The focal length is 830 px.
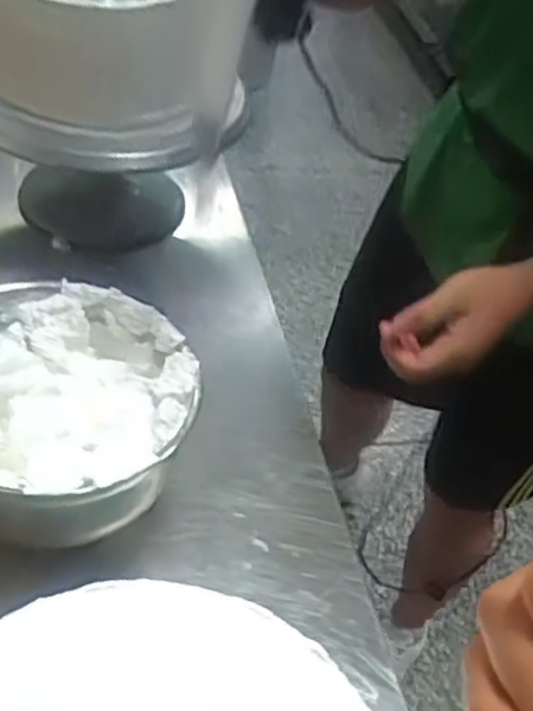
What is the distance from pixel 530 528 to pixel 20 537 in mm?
1306

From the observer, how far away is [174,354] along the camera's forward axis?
61.1 cm

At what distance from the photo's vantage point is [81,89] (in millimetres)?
789

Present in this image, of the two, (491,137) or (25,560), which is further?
(491,137)

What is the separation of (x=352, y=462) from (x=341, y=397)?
0.22m

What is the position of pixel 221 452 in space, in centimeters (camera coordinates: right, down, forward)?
(-3.7, 8.4, 70.0)

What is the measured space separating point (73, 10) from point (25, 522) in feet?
1.33

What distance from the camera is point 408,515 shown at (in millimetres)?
1628

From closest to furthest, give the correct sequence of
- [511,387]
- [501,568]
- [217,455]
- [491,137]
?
1. [217,455]
2. [491,137]
3. [511,387]
4. [501,568]

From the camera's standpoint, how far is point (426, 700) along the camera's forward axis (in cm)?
135.5

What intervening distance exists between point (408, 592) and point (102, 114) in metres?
0.80

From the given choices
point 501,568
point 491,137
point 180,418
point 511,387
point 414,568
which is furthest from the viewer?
point 501,568

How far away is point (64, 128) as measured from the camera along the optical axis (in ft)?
2.54

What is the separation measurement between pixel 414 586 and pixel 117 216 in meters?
0.69

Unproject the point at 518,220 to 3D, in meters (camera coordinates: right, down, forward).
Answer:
(0.253, -0.130, 0.863)

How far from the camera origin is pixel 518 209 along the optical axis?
2.837 ft

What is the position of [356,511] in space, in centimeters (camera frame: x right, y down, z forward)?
(17.9, 31.0, 161.0)

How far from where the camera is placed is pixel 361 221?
7.209 feet

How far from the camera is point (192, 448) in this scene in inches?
27.23

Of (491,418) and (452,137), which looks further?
(491,418)

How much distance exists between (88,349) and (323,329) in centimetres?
135.7

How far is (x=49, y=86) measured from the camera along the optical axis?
2.628 feet
